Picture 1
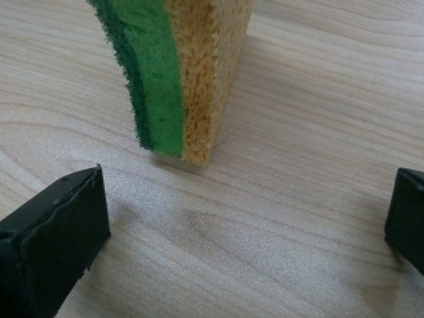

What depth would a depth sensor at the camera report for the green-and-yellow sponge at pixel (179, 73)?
About 69 mm from the camera.
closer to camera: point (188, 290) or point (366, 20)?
Closer: point (188, 290)
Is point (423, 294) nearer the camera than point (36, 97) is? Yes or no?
yes
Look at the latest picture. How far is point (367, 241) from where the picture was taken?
Maybe 92 mm.
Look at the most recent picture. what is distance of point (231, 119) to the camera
It's 115 mm away.
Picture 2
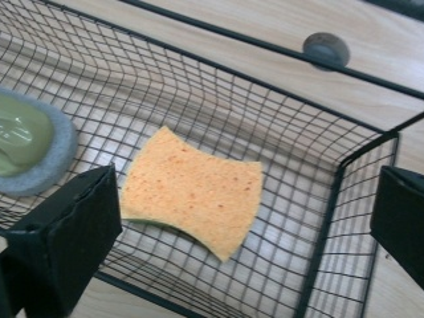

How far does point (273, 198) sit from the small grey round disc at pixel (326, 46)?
Estimated: 181 mm.
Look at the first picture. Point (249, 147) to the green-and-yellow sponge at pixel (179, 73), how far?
~49 mm
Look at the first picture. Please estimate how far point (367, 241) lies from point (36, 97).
Estimated: 140 mm.
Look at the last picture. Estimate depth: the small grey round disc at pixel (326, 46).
About 305 mm from the camera.
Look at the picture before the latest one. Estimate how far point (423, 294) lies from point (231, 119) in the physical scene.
Around 85 mm, point to point.
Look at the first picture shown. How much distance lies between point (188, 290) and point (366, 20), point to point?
Approximately 147 mm.
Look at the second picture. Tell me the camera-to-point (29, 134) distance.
It's 214 mm away.
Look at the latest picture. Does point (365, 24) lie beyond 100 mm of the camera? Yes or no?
yes
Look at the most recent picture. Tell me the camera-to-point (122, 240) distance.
I'd say 228 mm.
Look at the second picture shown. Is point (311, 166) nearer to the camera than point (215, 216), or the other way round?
It looks like point (215, 216) is nearer.
